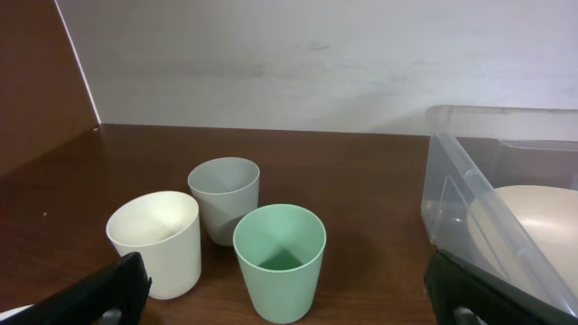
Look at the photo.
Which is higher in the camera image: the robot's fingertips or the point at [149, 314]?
the robot's fingertips
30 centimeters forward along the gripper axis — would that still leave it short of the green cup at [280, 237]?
no
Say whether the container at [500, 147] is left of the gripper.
no
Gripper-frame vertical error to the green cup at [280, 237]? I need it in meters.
0.120 down
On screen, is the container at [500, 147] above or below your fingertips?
above
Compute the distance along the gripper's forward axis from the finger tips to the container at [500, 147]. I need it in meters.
0.248
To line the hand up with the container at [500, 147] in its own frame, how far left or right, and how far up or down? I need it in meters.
0.251 right, then 0.063 down
